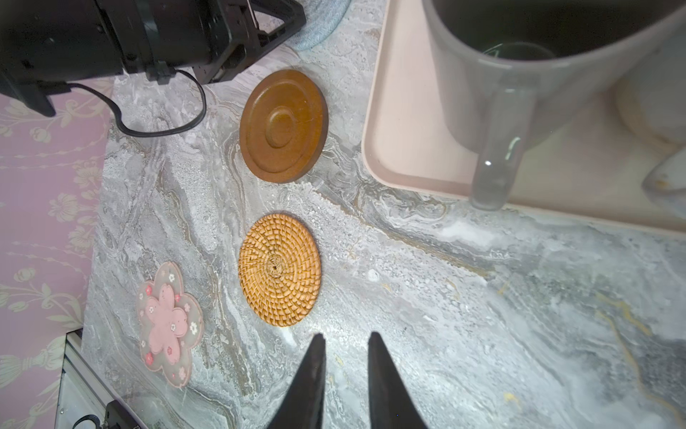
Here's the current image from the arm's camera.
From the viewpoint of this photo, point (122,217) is 15.9 inches away.
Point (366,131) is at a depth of 8.0 inches.
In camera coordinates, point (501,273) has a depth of 6.7 inches.
